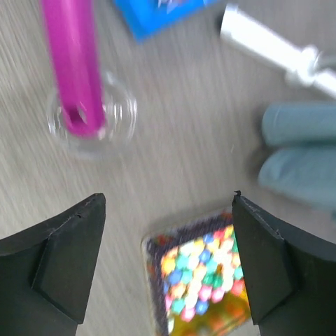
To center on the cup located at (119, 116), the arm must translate left.
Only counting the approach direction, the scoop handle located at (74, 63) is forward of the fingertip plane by 2.2 inches.
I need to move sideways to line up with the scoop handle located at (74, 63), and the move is 2.0 inches to the left.
